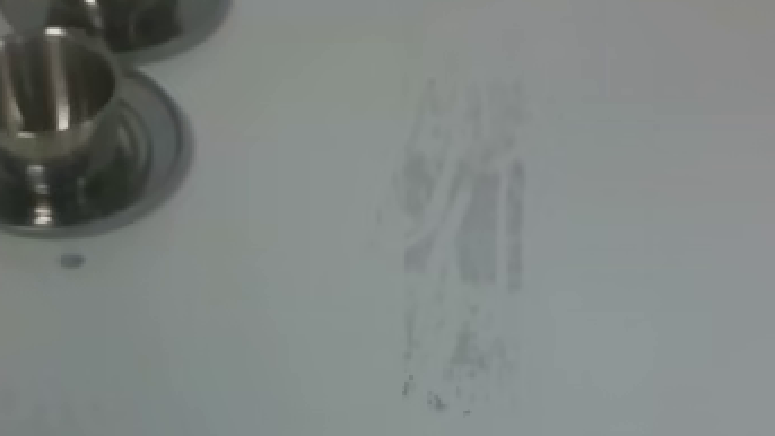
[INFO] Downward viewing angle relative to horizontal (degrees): 46
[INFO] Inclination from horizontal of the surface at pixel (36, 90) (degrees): 55
